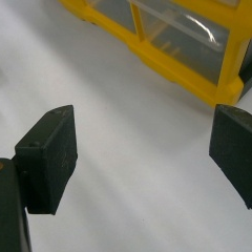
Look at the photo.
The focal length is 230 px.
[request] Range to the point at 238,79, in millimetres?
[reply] 198 millimetres
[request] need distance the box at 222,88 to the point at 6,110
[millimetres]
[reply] 281 millimetres
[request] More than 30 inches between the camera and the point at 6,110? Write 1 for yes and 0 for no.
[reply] 0
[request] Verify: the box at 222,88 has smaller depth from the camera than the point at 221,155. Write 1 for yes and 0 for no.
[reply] 0
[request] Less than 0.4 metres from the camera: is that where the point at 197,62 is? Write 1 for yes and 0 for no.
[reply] 1
